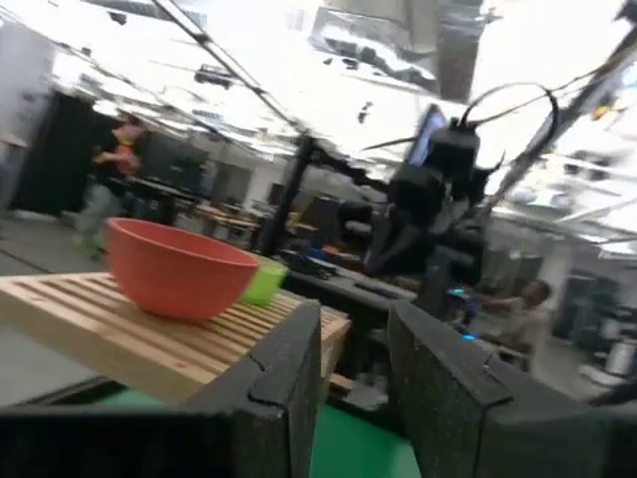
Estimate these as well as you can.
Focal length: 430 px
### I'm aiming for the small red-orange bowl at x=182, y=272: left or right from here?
Left

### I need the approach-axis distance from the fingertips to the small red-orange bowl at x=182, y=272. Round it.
23 centimetres

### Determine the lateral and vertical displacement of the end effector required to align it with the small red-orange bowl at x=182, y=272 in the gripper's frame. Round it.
Left: 12 centimetres, down: 9 centimetres

